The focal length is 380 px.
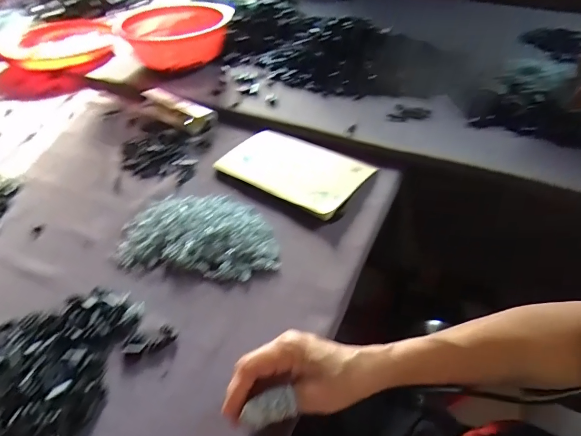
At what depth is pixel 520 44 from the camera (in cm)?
91.0

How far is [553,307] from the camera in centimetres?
36.2

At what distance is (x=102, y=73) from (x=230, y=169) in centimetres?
47.2

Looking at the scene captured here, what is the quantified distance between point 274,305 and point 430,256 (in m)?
0.495

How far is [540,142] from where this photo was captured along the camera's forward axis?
0.614 meters

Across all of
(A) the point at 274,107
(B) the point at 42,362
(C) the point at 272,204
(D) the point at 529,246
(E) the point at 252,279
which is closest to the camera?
(B) the point at 42,362

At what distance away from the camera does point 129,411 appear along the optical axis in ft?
1.093

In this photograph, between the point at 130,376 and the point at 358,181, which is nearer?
the point at 130,376

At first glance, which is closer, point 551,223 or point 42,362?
point 42,362

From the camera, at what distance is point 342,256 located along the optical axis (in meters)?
0.467

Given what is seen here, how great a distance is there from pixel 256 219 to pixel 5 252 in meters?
0.315

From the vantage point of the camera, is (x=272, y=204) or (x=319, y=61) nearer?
(x=272, y=204)

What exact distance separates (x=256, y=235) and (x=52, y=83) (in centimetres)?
66.2

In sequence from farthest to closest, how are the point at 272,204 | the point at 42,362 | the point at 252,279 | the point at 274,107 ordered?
the point at 274,107 > the point at 272,204 > the point at 252,279 > the point at 42,362

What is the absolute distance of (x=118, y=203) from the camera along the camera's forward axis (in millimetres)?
537

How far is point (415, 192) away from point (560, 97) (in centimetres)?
28.9

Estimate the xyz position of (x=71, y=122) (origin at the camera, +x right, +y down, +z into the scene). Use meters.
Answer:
(-0.415, -0.182, 0.715)

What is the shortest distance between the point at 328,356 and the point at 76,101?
753 mm

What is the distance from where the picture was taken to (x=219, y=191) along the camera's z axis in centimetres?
55.0

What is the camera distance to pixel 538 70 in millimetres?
771

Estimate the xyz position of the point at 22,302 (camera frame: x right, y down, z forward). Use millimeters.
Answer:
(-296, 94, 416)

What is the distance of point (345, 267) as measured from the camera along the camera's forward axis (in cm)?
45.5

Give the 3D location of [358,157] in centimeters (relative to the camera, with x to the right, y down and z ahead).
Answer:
(10.9, -9.8, 60.6)
